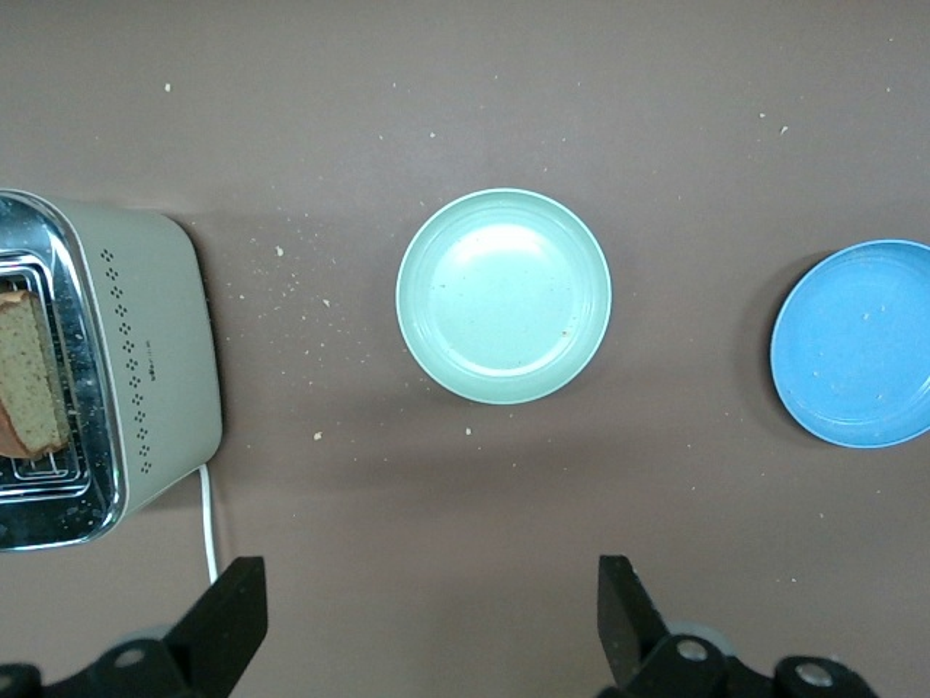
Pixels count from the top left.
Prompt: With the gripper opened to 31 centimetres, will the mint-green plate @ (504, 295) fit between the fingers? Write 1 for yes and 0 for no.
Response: 1

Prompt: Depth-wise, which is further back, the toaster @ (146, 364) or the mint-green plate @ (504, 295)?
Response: the mint-green plate

